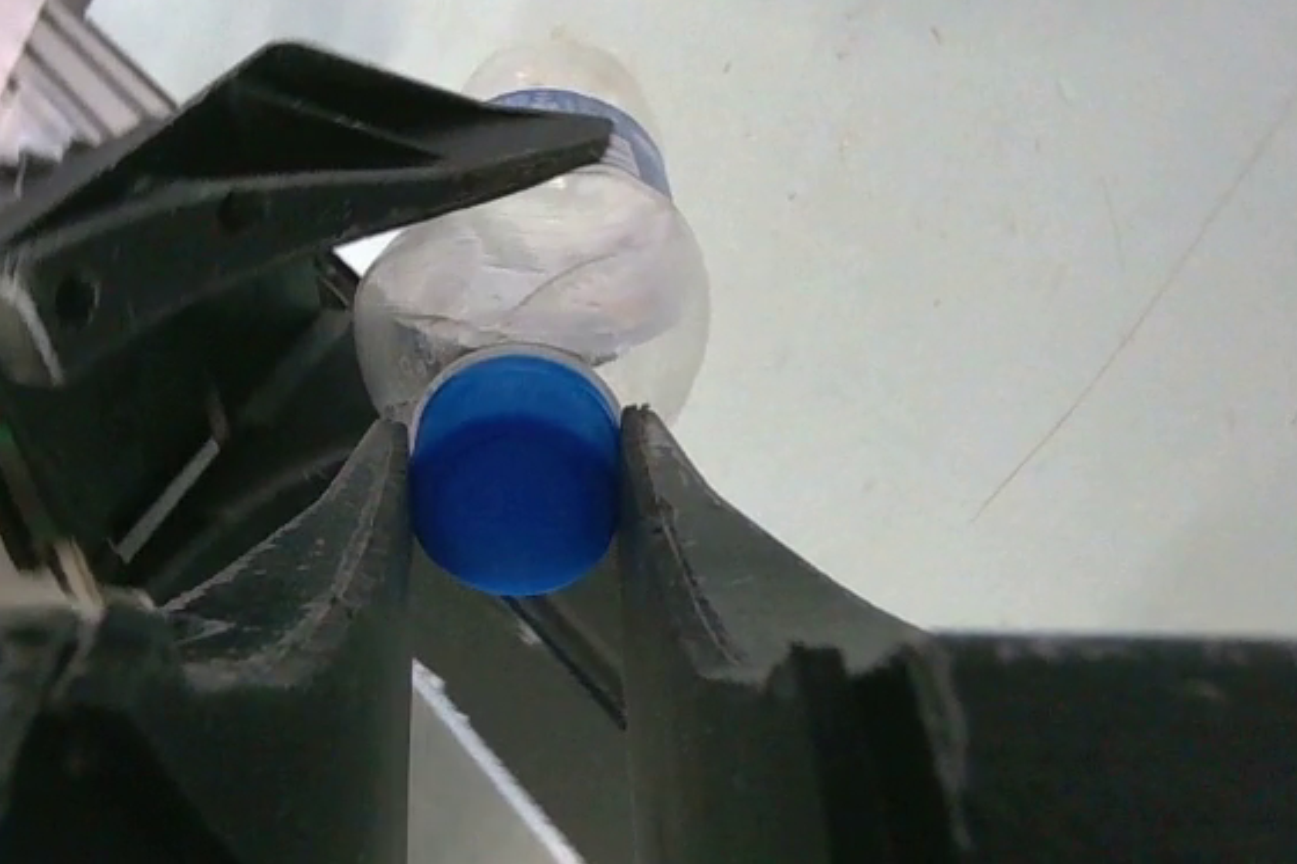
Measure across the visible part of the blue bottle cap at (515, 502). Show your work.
True size ≈ 3.3 cm
Endpoints: (515, 346), (515, 596)
Size in pixels = 596 − 346 = 250 px
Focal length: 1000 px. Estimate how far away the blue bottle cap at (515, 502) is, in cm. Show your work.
Distance from the camera = focal length × true size / size in pixels = 1000 × 3.3 / 250 = 13.2 cm
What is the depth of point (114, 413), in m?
0.18
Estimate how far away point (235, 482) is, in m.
0.20
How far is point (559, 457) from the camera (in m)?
0.13
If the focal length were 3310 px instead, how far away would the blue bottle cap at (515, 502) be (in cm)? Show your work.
Distance from the camera = focal length × true size / size in pixels = 3310 × 3.3 / 250 = 43.7 cm
